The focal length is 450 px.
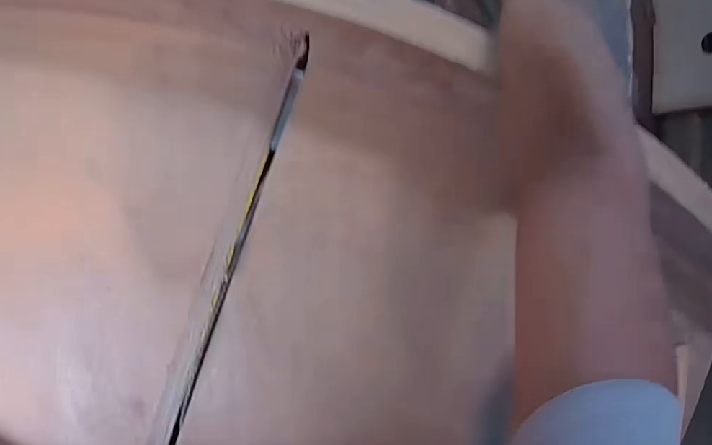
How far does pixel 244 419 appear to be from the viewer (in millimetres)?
352

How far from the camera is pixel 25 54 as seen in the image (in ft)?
1.070

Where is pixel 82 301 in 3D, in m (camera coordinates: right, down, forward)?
(-0.239, 0.066, 0.334)

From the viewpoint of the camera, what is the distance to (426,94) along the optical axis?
1.152 feet

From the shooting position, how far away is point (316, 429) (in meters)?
0.364

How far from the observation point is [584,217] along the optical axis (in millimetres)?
197

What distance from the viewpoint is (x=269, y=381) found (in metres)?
0.361

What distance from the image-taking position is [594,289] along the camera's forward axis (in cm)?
18.1

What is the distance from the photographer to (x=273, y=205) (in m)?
0.368

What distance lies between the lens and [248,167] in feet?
1.224
